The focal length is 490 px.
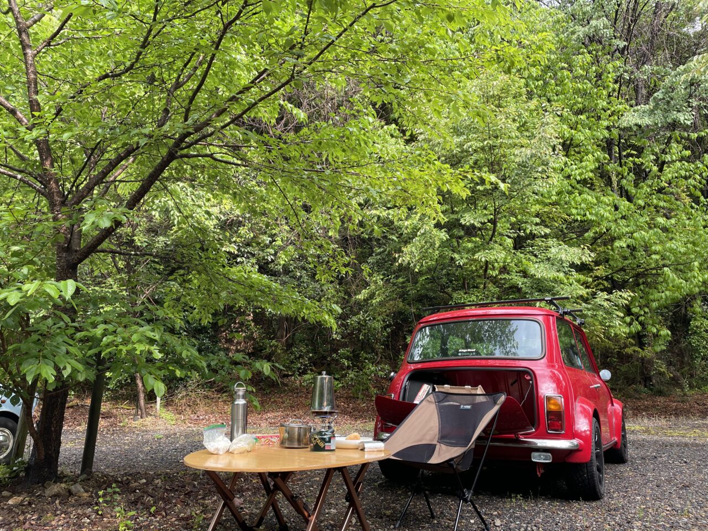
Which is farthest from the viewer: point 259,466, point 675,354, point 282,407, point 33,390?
point 675,354

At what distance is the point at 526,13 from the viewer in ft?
39.1

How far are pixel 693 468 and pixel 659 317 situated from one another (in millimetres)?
8337

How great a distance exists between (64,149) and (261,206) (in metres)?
1.87

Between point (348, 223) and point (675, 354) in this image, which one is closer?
point (348, 223)

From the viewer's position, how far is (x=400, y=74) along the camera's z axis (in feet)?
12.1

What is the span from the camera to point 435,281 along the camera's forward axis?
10953 mm

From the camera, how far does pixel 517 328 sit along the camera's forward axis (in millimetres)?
4617

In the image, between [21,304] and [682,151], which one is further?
[682,151]

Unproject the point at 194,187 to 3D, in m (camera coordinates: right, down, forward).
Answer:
(-2.27, -1.11, 7.02)

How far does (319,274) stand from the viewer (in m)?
5.16

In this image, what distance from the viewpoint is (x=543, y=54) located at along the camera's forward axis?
5.38 m

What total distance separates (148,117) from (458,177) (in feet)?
9.46

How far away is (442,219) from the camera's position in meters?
5.75

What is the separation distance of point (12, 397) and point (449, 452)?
3.26 m

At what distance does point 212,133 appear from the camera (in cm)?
389

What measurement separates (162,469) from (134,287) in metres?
1.99

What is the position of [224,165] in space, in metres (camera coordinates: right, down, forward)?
(-1.36, -1.05, 5.17)

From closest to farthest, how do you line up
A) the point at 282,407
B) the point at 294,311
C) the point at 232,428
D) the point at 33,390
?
1. the point at 232,428
2. the point at 33,390
3. the point at 294,311
4. the point at 282,407

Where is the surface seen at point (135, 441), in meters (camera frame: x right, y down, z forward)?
(-3.58, 2.88, 8.07)

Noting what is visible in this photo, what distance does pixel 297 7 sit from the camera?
141 inches

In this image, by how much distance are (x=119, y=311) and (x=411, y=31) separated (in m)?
3.22
